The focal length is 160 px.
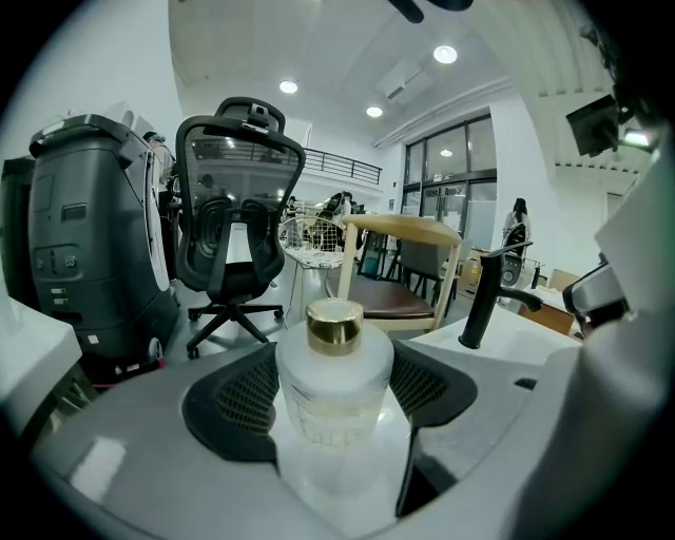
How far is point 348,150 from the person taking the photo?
211.34 inches

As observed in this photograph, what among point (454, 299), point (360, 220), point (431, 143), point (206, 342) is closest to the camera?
point (360, 220)

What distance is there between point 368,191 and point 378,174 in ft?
2.95

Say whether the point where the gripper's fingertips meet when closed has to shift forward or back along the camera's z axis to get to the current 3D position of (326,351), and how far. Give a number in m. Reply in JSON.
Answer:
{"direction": "back", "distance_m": 0.043}

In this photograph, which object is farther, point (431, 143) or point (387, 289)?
point (431, 143)

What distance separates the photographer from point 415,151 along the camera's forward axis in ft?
15.88

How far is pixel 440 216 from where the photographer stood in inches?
167.57

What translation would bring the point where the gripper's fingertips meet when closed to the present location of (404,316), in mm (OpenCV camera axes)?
(208, 105, 359)

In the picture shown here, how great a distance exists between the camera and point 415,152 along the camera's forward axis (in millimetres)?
4859

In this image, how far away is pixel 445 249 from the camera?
97.4 cm

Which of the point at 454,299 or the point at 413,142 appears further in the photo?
the point at 413,142

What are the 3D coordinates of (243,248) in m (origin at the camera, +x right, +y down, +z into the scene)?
(-0.368, -0.073, 0.577)

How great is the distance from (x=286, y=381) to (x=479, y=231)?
16.169 feet

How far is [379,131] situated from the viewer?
532.1 centimetres

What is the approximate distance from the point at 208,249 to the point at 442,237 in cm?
80.8

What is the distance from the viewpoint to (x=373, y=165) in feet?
19.21

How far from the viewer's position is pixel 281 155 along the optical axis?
563 millimetres

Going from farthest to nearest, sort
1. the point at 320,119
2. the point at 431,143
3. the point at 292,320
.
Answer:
the point at 320,119
the point at 431,143
the point at 292,320

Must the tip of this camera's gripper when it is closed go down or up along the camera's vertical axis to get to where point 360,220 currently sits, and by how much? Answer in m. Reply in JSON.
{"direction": "up", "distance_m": 0.162}

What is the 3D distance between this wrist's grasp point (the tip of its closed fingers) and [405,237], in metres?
0.31

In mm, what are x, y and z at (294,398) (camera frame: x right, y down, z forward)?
(-21, 65, 65)

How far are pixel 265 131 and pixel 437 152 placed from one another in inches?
238.93

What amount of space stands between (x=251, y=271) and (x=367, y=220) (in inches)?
20.55

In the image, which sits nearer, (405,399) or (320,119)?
(405,399)

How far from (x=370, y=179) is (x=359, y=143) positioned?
1.54 m

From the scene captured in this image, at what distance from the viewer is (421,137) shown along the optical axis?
434.3 cm

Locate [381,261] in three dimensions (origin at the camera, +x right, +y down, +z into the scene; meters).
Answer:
(0.699, -0.091, 2.413)
